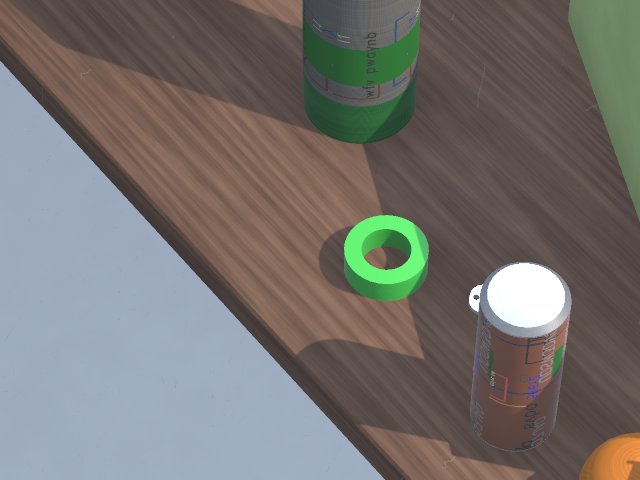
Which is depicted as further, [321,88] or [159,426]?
[159,426]

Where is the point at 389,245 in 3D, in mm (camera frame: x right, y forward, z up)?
(45, 1738, -4)

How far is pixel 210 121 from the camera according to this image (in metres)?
1.799

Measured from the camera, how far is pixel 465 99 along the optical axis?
181.0 centimetres

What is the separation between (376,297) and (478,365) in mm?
134

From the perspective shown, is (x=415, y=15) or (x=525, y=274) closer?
(x=525, y=274)

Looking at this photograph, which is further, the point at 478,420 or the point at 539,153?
the point at 539,153

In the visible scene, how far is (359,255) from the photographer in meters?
1.711

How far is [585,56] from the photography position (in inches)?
71.61

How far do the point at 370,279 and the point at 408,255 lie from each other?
0.042 meters

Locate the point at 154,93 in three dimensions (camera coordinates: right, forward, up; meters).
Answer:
(-0.112, 1.813, 0.099)

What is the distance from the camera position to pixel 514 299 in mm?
1552

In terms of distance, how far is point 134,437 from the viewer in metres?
2.585

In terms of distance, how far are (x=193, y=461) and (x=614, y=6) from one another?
97.5cm

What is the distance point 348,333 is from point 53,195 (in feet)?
3.606

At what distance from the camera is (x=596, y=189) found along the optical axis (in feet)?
5.793

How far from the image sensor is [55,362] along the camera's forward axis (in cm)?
263.5

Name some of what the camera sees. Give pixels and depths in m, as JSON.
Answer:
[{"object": "can", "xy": [519, 355], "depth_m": 1.557}]
